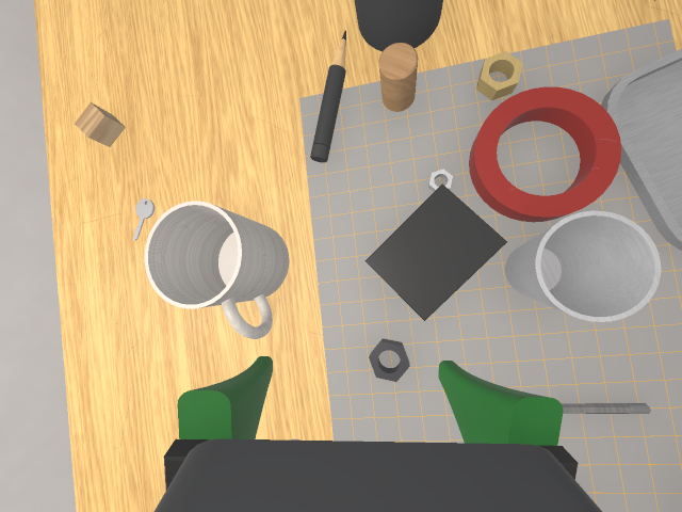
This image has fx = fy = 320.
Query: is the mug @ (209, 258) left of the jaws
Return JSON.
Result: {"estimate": true}
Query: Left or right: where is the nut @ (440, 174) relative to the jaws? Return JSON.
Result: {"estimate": "right"}
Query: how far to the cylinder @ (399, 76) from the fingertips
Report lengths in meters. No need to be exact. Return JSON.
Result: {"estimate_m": 0.24}
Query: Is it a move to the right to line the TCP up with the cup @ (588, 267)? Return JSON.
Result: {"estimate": true}
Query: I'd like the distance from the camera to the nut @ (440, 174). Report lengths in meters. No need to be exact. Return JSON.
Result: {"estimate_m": 0.30}
